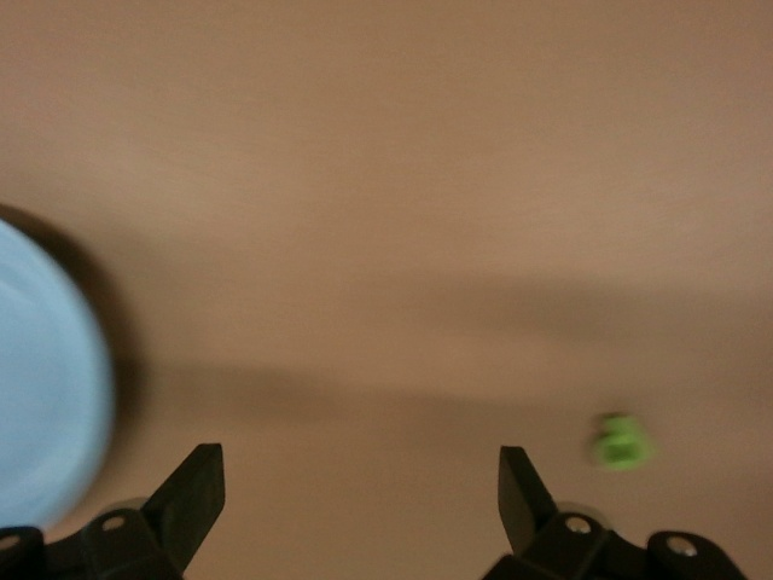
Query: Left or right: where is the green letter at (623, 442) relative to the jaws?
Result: right
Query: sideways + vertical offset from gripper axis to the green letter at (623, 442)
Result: right by 5.9 inches, down by 1.4 inches
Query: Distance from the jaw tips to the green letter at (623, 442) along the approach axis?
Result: about 4.3 inches
